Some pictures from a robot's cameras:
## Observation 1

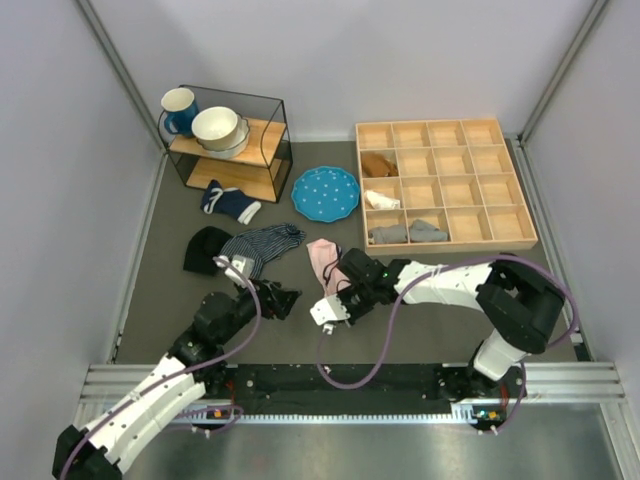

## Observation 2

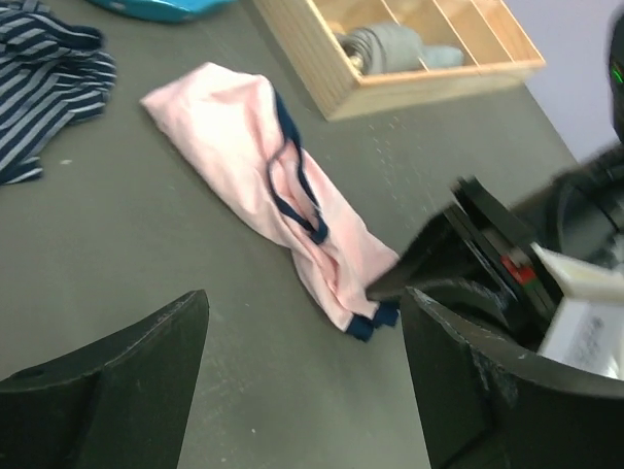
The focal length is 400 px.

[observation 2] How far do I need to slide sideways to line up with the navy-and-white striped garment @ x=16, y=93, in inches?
Left 6.0 in.
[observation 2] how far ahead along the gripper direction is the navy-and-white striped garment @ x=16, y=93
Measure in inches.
4.6 in.
